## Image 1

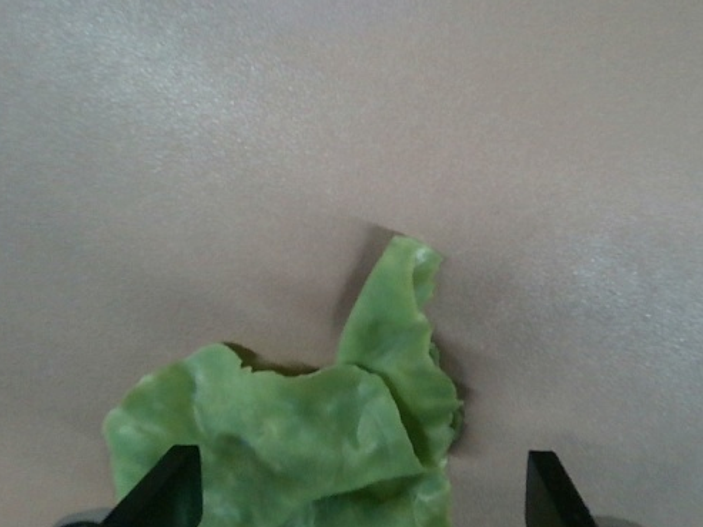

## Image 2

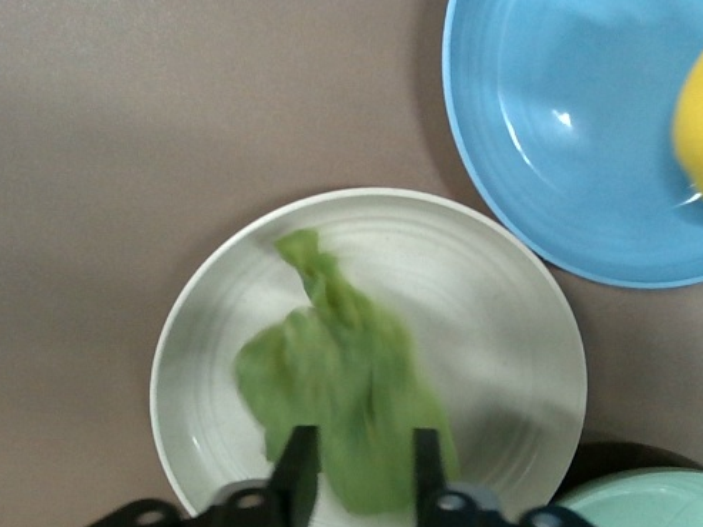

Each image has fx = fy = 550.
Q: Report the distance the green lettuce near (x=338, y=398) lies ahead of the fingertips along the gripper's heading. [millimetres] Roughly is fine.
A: Roughly 72mm
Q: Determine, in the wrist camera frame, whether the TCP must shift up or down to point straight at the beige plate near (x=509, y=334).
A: Up
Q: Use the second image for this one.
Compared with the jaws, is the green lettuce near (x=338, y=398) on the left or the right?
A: Left
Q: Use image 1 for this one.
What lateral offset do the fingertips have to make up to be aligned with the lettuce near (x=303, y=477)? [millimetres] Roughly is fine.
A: 17mm to the left
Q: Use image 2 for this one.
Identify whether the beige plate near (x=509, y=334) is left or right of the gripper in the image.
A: Right
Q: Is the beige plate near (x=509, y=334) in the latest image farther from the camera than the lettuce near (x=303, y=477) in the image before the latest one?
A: Yes
